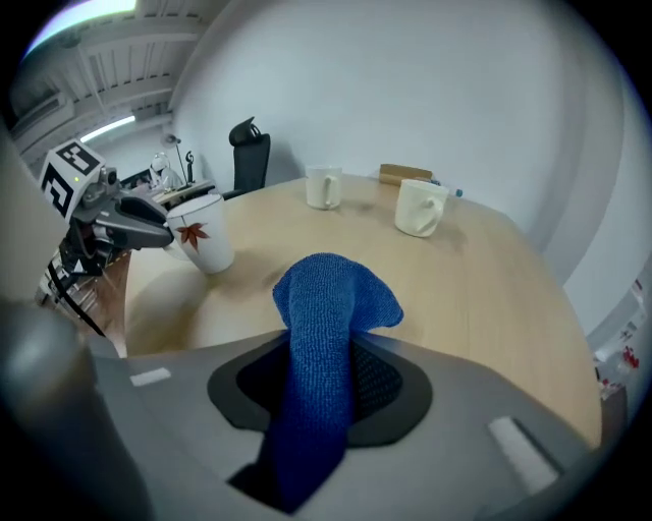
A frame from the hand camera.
**Question:** Say which is nearer to the lens: the spot at pixel column 350, row 206 or the spot at pixel column 220, row 164.
**Answer:** the spot at pixel column 350, row 206

**Question:** Depth of the spot at pixel column 215, row 137 from the viewer?
**Answer:** 1355 millimeters

**Question:** When you look at this picture and think about how far things are from the camera, which would you say is nearer, the spot at pixel column 453, row 273 or the spot at pixel column 324, row 279?
**Answer:** the spot at pixel column 324, row 279

**Question:** Nearer to camera: the spot at pixel column 370, row 158, or the spot at pixel column 426, row 333?
**Answer:** the spot at pixel column 426, row 333

